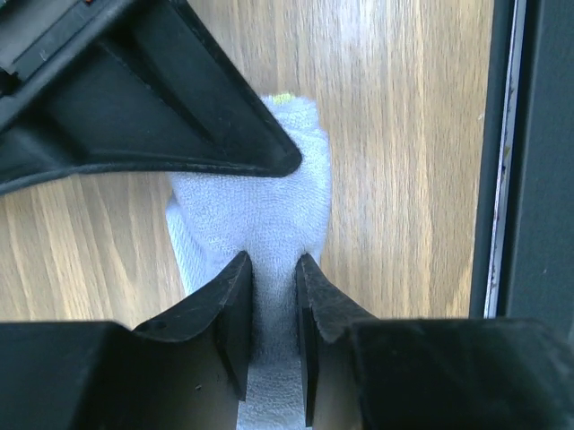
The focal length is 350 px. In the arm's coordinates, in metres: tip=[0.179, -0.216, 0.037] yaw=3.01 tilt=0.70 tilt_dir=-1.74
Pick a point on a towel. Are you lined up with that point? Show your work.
Towel: pixel (273, 219)
Spot straight below the gripper: (275, 258)
Error right in the image ~ 0.000 m
Error up in the image ~ 0.018 m
Image right, in the arm's axes = (cos(yaw), sin(yaw)) = (cos(3.01), sin(3.01)) = (-0.991, 0.131)
Image up, in the arm's axes = (-sin(yaw), cos(yaw)) = (-0.131, -0.991)
Move = error right * image right + error up * image up = 0.000 * (-0.991, 0.131) + 0.018 * (-0.131, -0.991) = (-0.002, -0.018) m
Target = tip + move = (0.179, -0.216) + (-0.002, -0.018) = (0.177, -0.234) m
Distance to move = sqrt((-0.002)**2 + (-0.018)**2) = 0.018 m
Lined up (within 0.02 m)? 0.018 < 0.02, so yes
